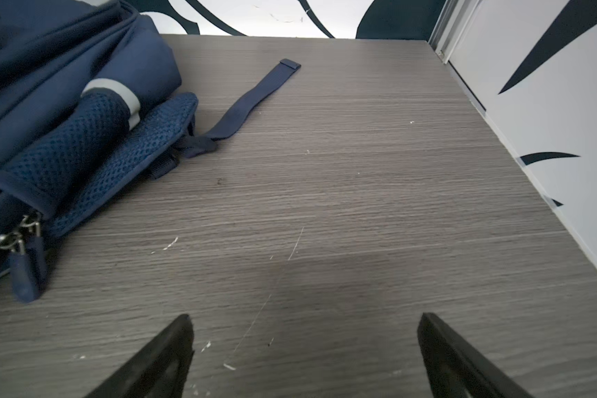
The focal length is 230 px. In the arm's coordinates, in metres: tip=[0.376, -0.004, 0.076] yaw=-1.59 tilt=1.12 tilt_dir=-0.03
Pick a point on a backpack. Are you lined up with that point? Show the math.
Backpack: at (62, 91)
Going straight down, the gripper lands at: (312, 344)
Offset right in the image ≈ -0.184 m
Offset up in the image ≈ 0.135 m
Image right, in the arm's axes = (cos(yaw), sin(yaw)) = (cos(-1.59), sin(-1.59)) = (-0.019, -1.000)
Image up, in the arm's axes = (-sin(yaw), cos(yaw)) = (1.000, -0.019)
Move = offset right × image right + offset up × image up = -0.184 × (-0.019, -1.000) + 0.135 × (1.000, -0.019) = (0.138, 0.181) m
Target = tip + move = (0.376, -0.004) + (0.138, 0.181) = (0.514, 0.177) m
Length of the move = √(0.138² + 0.181²) = 0.228 m
Lined up (within 0.02 m)? 0.228 ≥ 0.02, so no
